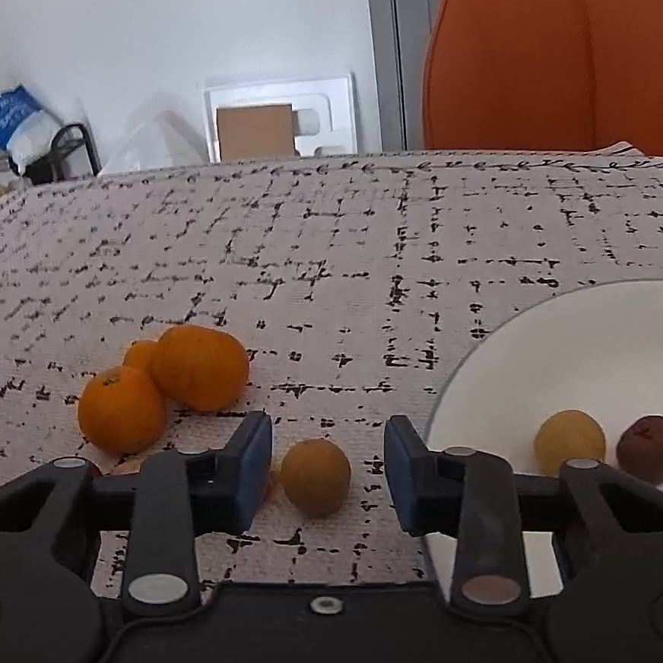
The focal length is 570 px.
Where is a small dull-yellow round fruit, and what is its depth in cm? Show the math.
Position in the image: (315, 474)
Edges: (284, 493), (349, 461)
Span in the image = √((349 − 284)² + (493 − 461)²) = 72 px
Real span ≈ 2.6 cm
Distance = focal length × real span ÷ span in the image = 570 × 2.6 ÷ 72 = 20.6 cm
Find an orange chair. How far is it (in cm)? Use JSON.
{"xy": [592, 62], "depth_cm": 64.1}
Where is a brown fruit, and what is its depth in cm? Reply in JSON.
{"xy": [647, 446], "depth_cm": 17.0}
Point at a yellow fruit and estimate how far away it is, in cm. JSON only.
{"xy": [569, 439], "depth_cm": 17.9}
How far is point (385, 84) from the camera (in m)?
1.585
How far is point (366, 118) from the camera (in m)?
1.665
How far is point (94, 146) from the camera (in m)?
1.854
